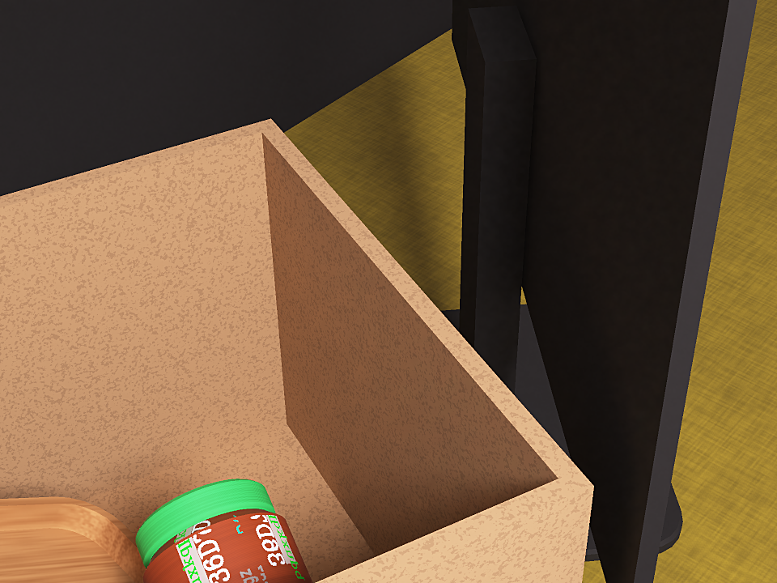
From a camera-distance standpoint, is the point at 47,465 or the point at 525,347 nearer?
the point at 47,465

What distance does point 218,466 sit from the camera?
0.818 m

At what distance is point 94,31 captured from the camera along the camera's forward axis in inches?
50.11

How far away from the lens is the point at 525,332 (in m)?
0.900

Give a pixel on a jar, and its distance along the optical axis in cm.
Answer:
(220,538), 56.1 cm

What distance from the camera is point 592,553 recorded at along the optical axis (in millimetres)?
756

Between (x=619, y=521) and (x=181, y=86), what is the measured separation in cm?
95.3

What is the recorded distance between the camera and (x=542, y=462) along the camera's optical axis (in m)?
0.524

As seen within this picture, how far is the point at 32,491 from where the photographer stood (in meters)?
0.774

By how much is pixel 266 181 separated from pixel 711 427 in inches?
12.86

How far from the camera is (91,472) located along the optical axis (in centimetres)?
78.8

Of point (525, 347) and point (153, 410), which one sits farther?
point (525, 347)

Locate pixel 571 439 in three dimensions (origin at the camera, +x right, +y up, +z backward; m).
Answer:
(0.087, -0.070, -0.635)

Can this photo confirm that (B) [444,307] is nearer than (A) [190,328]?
No

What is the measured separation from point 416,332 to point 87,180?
0.195 meters

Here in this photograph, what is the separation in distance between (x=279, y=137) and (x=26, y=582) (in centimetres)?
25.6

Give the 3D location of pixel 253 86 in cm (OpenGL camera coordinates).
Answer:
(-14.9, 22.8, -148.7)

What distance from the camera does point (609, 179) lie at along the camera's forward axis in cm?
52.3
